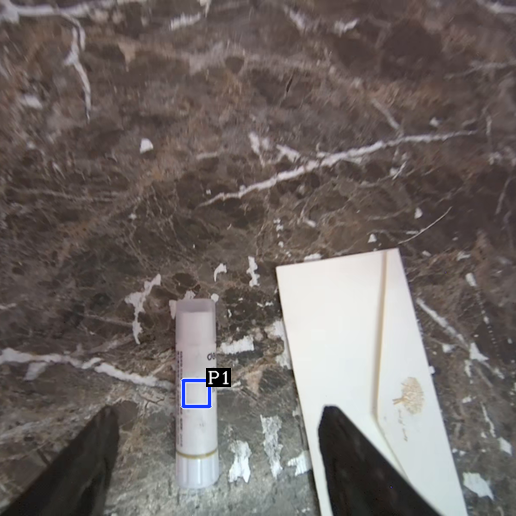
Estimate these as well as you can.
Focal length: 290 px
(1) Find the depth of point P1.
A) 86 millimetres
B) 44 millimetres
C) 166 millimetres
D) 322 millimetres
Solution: C) 166 millimetres
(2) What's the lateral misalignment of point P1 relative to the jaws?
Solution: 11 millimetres to the left
